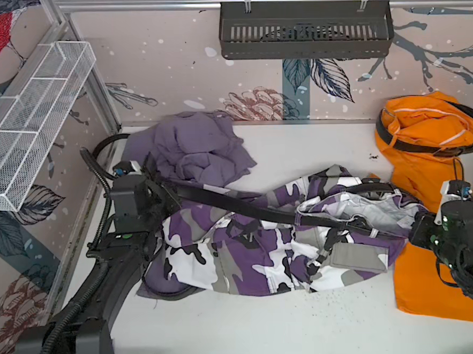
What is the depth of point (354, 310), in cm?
86.0
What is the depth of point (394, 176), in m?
1.09
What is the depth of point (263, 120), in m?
1.28
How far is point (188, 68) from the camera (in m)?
1.13
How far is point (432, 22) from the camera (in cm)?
102.0
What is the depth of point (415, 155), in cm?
111.1
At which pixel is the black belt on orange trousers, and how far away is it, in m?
(467, 148), 1.101 m
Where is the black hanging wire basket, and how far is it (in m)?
(248, 30), 0.958 m
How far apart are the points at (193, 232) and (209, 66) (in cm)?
49.4
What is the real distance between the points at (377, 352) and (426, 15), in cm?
81.7
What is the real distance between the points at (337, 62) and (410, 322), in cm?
70.5
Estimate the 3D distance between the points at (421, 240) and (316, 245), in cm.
22.7
